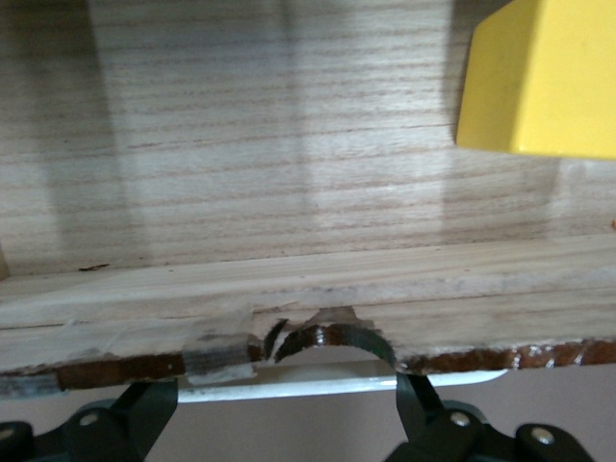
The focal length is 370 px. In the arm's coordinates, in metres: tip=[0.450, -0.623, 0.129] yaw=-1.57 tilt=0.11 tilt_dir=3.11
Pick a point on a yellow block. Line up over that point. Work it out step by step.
Yellow block: at (540, 89)
Spot straight below the gripper: (290, 348)
Gap right in the image ≈ 0.084 m
Gap up in the image ≈ 0.113 m
Image right, in the arm's axes = (cos(yaw), sin(yaw)) = (cos(-1.57), sin(-1.57)) = (0.001, -1.000)
Image up, in the arm's axes = (-sin(yaw), cos(yaw)) = (1.000, 0.001)
Move = gap right · image right + gap up · image up = 0.084 · (0.001, -1.000) + 0.113 · (1.000, 0.001) = (0.113, -0.084) m
Target = tip + move = (0.450, -0.623) + (0.113, -0.084) = (0.563, -0.707) m
Length of the move = √(0.113² + (-0.084)²) = 0.141 m
Lined up before the move (within 0.02 m)? 0.141 ≥ 0.02, so no
